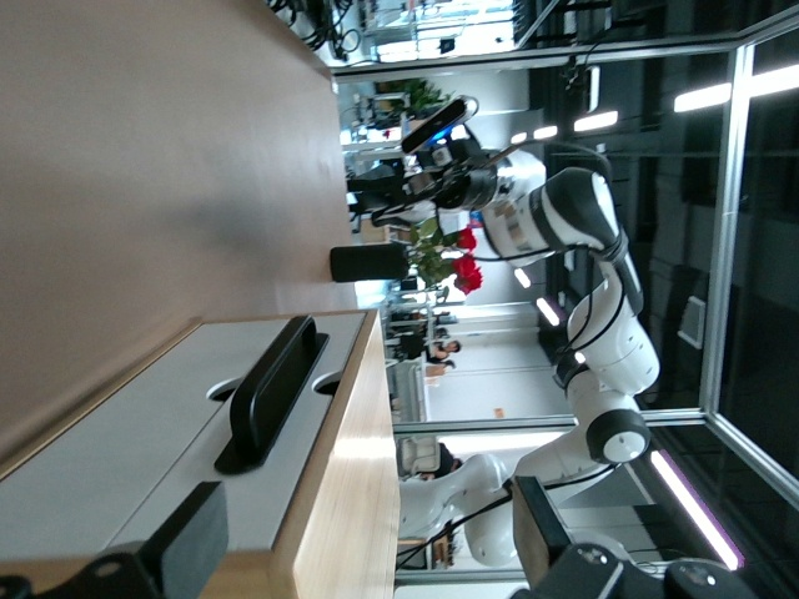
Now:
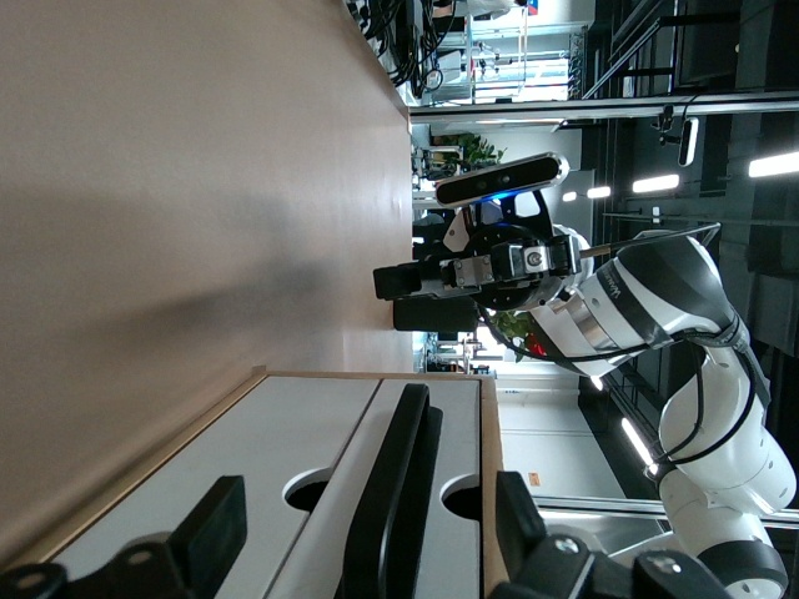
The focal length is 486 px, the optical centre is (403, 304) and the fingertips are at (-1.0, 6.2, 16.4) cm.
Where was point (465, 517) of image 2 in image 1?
[325, 394]
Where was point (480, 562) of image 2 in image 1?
[325, 415]
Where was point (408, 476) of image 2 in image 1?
[287, 370]
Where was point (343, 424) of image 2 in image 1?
[258, 350]
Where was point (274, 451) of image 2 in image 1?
[203, 370]
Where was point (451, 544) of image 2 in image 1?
[311, 409]
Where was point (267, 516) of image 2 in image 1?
[194, 405]
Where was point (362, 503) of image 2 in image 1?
[244, 382]
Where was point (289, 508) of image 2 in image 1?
[210, 401]
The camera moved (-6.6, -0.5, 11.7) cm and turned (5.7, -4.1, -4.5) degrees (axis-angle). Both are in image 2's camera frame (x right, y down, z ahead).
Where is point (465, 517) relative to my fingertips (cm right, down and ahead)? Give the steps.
Match in image 1: (325, 394)
Lens distortion: small
Without the rotation = (325, 394) rotated by (-5.7, 4.1, 4.5) degrees = (350, 439)
Parallax in x = 350 - 465 = -115 px
Pixels from centre = 350 - 403 = -53 px
Depth = (focal length * move right - pixels from centre * move ahead) / parallax = (486 * (-6.6) - (-53) * 11.7) / (-115) = (-3207.6 - (-620.1)) / (-115) = -2587.5 / (-115) = 22.5 cm
Right of the camera = (x - centre x) * depth / focal length = (465 - 403) * 22.5 / 486 = 2.9 cm
Down from the camera = (y - centre y) * depth / focal length = (517 - 304) * 22.5 / 486 = 9.9 cm
Offset = (right, down, depth) - fingertips = (2.9, 9.9, 22.5) - (-1.0, 6.2, 16.4) = (3.9, 3.7, 6.1) cm
Between the fingers? no
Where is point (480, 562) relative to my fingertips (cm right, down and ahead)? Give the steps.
Match in image 1: (325, 415)
Lens distortion: small
Without the rotation = (325, 415) rotated by (-5.7, 4.1, 4.5) degrees = (348, 461)
Parallax in x = 348 - 480 = -132 px
Pixels from centre = 348 - 403 = -55 px
Depth = (focal length * move right - pixels from centre * move ahead) / parallax = (486 * (-6.6) - (-55) * 11.7) / (-132) = (-3207.6 - (-643.5)) / (-132) = -2564.1 / (-132) = 19.4 cm
Right of the camera = (x - centre x) * depth / focal length = (480 - 403) * 19.4 / 486 = 3.1 cm
Down from the camera = (y - centre y) * depth / focal length = (562 - 304) * 19.4 / 486 = 10.3 cm
Offset = (right, down, depth) - fingertips = (3.1, 10.3, 19.4) - (-1.0, 6.2, 16.4) = (4.1, 4.1, 3.0) cm
Between the fingers? no
